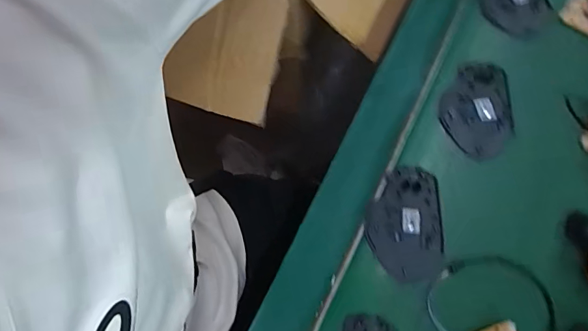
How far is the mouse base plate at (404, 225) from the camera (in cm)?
42.2
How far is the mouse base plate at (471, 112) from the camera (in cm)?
45.8
